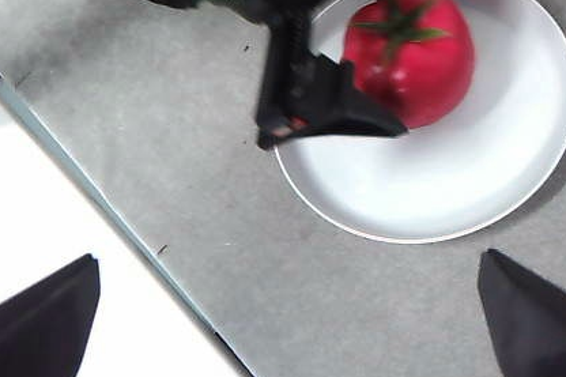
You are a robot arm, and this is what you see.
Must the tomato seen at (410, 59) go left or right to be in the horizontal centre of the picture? Left.
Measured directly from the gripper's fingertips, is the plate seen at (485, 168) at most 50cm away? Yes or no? Yes.
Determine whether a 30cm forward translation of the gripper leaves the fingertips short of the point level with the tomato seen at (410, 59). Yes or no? No.
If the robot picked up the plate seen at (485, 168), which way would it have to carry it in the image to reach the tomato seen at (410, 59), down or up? Up.
